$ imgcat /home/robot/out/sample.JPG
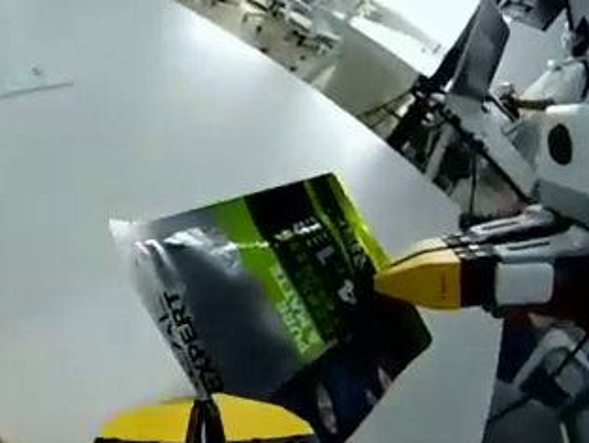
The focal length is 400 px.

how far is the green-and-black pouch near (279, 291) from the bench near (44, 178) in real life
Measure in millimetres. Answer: About 230 millimetres apart.
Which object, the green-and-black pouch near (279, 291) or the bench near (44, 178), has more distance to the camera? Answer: The bench.
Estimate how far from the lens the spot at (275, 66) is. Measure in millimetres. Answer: Looks like 730 millimetres.
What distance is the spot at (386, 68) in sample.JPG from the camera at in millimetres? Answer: The spot at (386, 68) in sample.JPG sits about 2061 millimetres away.
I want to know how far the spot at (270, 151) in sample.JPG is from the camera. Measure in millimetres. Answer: The camera is 471 millimetres from the spot at (270, 151) in sample.JPG.
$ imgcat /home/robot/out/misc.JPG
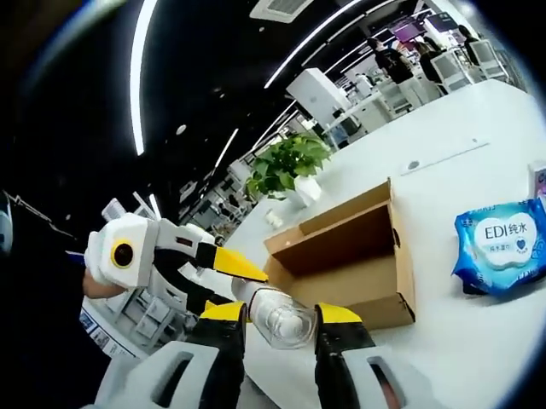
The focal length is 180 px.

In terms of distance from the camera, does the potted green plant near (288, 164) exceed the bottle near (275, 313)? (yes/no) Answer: Yes
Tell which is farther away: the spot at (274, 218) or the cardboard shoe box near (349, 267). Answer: My answer is the spot at (274, 218).
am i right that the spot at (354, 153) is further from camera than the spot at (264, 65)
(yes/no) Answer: No
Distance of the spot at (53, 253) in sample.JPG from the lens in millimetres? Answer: Somewhere near 234 millimetres.
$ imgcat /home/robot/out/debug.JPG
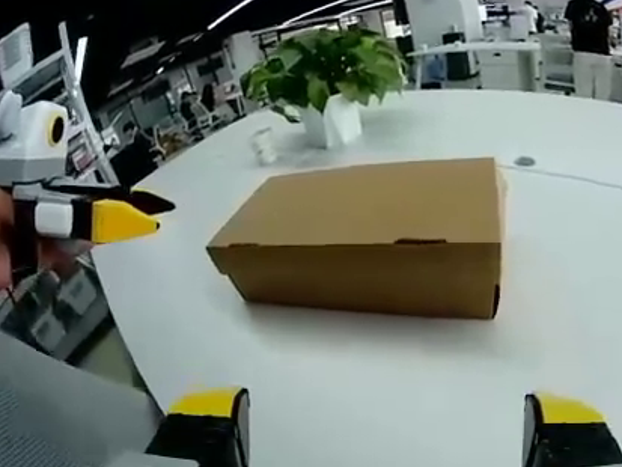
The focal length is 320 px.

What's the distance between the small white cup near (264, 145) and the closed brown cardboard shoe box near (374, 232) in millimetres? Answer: That's roughly 614 millimetres.
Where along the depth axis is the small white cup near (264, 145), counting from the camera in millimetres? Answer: It's about 802 millimetres away.
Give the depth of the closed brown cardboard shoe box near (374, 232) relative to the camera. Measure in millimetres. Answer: The camera is 259 millimetres from the closed brown cardboard shoe box near (374, 232).
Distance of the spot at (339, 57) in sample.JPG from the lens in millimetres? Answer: It's about 2307 millimetres away.
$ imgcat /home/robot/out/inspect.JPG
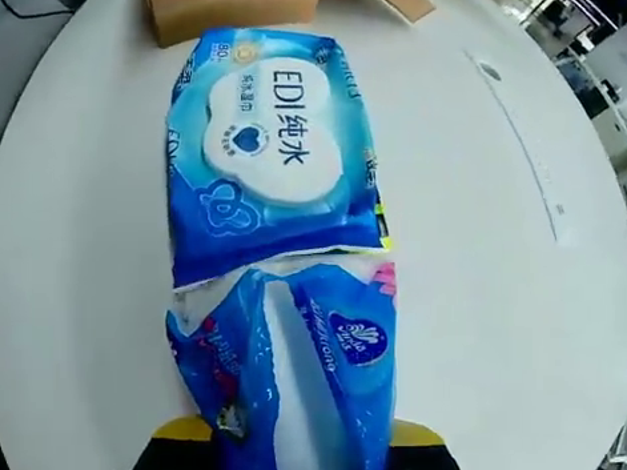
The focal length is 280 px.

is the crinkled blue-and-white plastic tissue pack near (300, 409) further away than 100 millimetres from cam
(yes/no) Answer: No
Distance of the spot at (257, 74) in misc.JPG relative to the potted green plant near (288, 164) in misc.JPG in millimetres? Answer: Around 3690 millimetres.
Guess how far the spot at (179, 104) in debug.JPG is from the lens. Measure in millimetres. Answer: The camera is 5504 millimetres from the spot at (179, 104) in debug.JPG.
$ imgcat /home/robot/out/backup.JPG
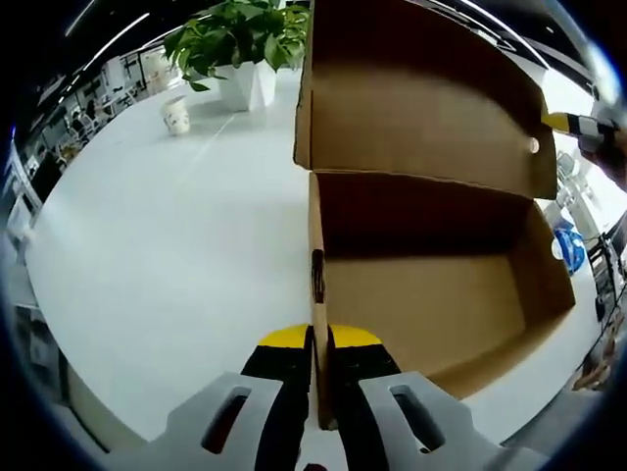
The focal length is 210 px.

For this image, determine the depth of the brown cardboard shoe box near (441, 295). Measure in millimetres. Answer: Close to 174 millimetres.
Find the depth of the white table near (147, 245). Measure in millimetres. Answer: 197 millimetres.
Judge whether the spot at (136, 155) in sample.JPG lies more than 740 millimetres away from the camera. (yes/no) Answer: No
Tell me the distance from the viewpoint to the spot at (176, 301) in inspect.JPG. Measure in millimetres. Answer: It's roughly 136 millimetres from the lens.
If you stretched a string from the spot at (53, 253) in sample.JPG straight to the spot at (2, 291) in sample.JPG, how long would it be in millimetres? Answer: I'd say 48 millimetres.
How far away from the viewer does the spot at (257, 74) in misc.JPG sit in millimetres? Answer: I'd estimate 2893 millimetres.
